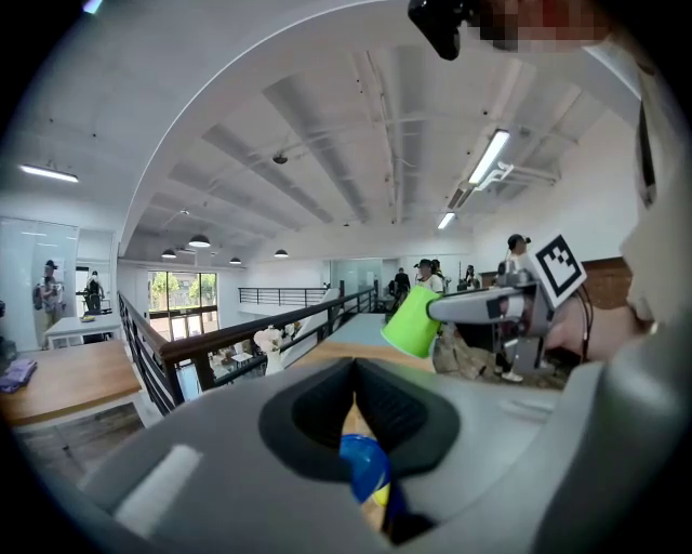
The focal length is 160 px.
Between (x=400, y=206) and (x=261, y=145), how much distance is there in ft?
12.11

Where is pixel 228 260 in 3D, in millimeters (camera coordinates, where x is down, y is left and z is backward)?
(-671, 5359, -6235)

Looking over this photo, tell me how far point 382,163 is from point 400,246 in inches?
129.62

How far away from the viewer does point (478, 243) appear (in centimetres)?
466.2

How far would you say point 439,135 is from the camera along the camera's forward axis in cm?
196.4

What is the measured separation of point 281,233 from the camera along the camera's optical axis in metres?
6.72

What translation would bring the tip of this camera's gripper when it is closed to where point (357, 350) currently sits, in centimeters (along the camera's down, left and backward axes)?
(47.8, -4.3, -99.1)

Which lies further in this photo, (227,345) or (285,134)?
(285,134)

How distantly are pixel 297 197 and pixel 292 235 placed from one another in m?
2.55

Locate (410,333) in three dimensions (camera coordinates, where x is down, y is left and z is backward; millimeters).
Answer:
(70, -72, -183)

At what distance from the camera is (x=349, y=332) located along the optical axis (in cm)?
151.6

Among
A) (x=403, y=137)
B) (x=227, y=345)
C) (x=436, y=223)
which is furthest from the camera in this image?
(x=436, y=223)

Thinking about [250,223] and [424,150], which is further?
[250,223]

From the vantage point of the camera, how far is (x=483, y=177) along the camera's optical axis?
197.9 centimetres

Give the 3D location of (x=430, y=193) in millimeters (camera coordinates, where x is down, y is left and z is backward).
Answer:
(-2168, -2122, -3782)

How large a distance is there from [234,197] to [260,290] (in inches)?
165.30

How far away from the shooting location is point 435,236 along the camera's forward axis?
5.47m

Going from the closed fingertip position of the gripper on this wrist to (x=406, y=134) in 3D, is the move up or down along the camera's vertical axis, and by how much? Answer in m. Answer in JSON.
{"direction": "up", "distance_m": 2.194}

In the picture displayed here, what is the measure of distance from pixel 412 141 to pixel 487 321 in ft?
10.62

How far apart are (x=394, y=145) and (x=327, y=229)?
14.562 feet

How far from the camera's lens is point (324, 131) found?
215.9 cm

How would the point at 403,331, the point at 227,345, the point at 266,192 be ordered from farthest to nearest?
1. the point at 266,192
2. the point at 227,345
3. the point at 403,331

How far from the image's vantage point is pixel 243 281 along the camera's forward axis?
269.03 inches

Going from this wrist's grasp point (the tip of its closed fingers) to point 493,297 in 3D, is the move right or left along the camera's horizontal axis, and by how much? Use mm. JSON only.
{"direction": "right", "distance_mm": 138}

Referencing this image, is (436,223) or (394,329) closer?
(394,329)

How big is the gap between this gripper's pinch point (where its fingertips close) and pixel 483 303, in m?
0.13

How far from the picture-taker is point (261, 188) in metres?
3.73
